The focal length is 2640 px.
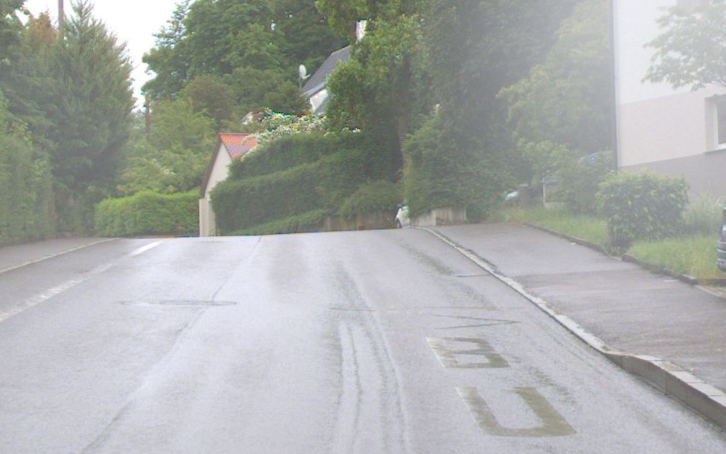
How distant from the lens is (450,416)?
17471mm

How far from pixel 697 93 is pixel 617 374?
31.6 metres

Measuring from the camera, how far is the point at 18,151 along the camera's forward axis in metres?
52.1

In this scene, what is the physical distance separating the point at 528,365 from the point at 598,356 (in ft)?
4.34

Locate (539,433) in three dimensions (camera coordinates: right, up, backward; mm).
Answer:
(1097, -1276, -16365)

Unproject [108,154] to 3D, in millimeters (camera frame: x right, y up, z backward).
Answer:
(-6378, 1821, -66684)

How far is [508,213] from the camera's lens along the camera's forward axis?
73250mm

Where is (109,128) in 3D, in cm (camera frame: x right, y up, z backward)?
(-644, 248, -6738)

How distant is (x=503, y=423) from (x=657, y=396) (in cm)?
209

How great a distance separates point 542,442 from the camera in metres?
15.4

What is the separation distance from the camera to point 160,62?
7074 centimetres

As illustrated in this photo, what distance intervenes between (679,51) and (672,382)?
33053mm

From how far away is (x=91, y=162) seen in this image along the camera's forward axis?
6694cm

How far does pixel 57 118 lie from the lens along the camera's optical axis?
196ft

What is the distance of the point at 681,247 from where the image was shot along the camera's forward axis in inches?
1463

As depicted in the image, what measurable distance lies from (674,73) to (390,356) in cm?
2438

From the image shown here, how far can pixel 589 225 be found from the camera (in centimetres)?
5041
